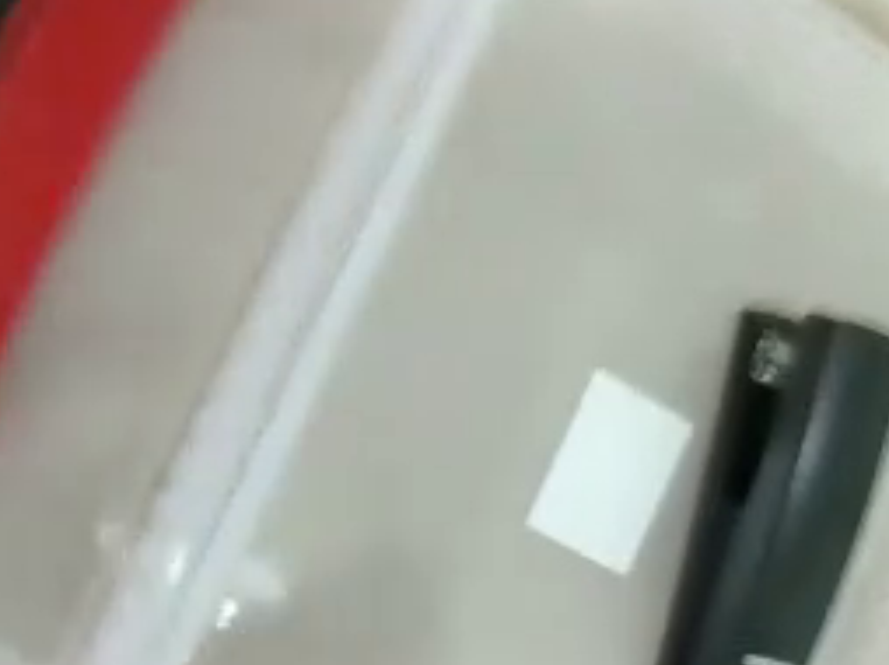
- Need to know how long the small white label is before moving on. Use centimetres. A rough figure will do.
- about 5 cm
- What depth would a depth sensor at the camera report for the small white label? Use centimetres. A rough figure will do.
- about 37 cm
